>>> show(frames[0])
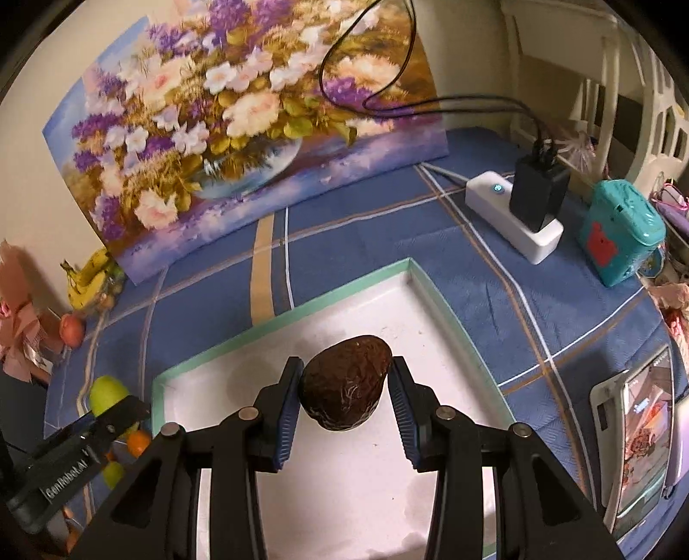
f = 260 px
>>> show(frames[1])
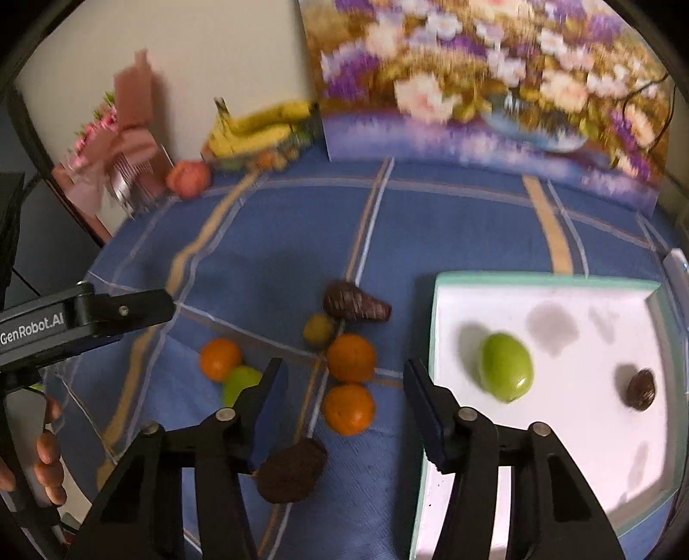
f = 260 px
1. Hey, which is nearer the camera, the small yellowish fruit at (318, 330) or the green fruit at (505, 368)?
the green fruit
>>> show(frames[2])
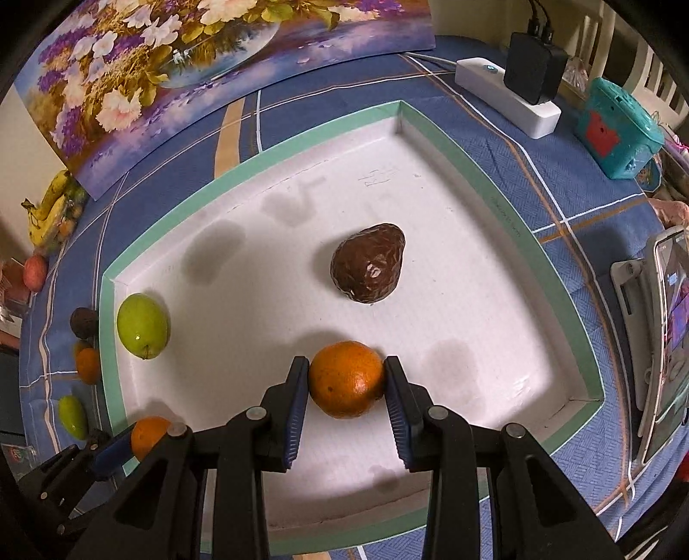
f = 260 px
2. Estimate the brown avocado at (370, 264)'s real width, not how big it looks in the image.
~33 mm
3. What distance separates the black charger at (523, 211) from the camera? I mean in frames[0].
~187 mm
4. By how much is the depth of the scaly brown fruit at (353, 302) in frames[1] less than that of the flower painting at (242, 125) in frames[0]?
64 mm
